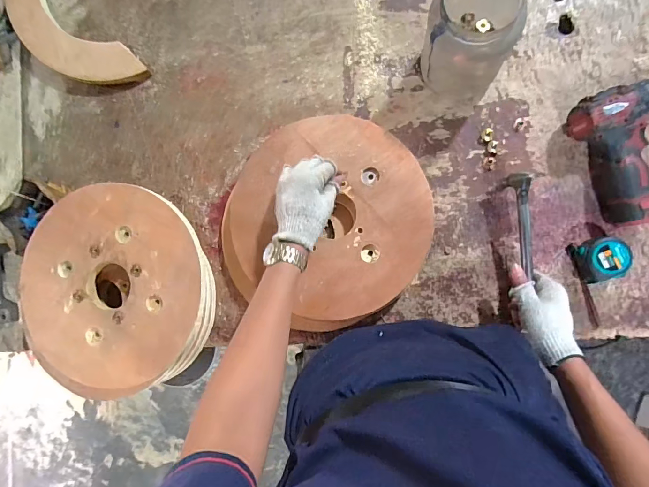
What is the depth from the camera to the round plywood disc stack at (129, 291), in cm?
62.4
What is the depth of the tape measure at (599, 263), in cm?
52.7
